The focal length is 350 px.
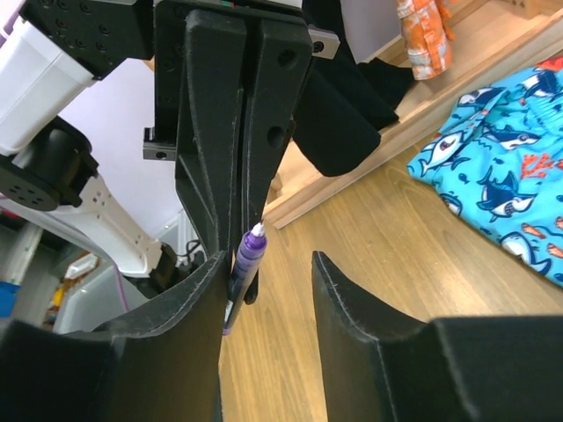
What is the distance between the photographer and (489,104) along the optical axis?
45.7cm

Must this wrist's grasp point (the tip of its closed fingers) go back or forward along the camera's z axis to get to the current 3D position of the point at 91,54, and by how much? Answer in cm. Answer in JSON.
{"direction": "forward", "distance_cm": 7.6}

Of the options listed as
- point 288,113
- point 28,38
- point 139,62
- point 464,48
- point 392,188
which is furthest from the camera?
point 139,62

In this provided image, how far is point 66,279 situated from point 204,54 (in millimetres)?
2702

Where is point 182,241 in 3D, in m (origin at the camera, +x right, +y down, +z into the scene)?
(-0.241, 0.068, 0.821)

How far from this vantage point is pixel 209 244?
0.18m

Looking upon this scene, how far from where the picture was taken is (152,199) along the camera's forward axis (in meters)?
0.87

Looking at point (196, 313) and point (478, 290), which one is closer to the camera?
point (196, 313)

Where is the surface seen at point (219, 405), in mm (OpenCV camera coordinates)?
(-94, 282, 501)

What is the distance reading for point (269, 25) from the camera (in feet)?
0.43

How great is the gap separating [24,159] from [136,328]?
1.269 feet

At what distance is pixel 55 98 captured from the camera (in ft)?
0.93

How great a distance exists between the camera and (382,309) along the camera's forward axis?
0.08m

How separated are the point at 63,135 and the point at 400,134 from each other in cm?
46.7

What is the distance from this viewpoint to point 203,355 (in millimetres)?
100

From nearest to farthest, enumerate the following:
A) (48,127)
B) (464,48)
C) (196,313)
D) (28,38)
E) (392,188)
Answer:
(196,313), (28,38), (48,127), (392,188), (464,48)

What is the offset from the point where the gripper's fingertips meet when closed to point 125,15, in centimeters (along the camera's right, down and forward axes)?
(-8.4, -13.2, 4.5)

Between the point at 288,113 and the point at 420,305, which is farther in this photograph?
the point at 420,305

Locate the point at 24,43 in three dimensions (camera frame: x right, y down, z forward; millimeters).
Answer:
(-179, -117, 236)

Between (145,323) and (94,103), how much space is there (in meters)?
0.75

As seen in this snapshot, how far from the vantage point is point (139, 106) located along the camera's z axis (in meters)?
0.71

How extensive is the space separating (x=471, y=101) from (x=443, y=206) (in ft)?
0.53

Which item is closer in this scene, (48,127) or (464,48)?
(48,127)

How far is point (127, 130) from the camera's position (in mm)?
739

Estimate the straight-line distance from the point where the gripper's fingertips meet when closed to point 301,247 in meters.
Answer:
0.44

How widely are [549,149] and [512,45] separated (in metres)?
0.19

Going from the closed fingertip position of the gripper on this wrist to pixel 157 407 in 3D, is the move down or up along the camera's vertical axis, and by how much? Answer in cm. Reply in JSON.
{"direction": "down", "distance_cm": 1.9}
